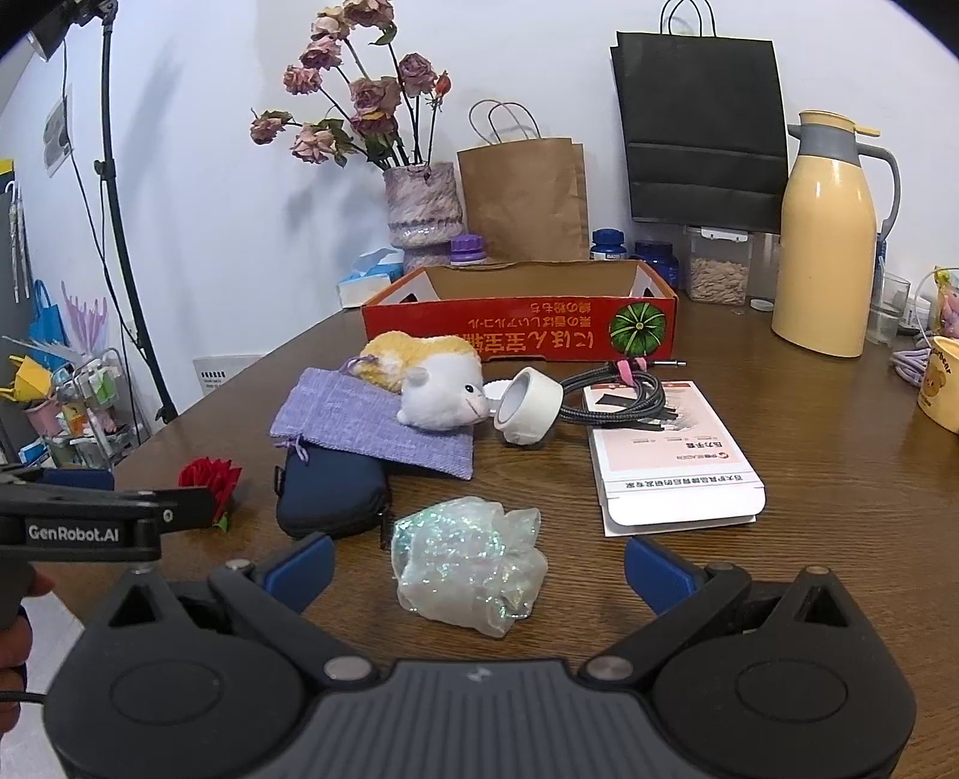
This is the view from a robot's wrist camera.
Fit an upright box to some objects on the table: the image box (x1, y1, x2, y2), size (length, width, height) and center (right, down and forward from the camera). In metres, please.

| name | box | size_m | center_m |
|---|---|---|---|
| iridescent plastic bag | [391, 497, 548, 638] | [0.065, 0.043, 0.058] | [-0.005, 0.082, 0.177] |

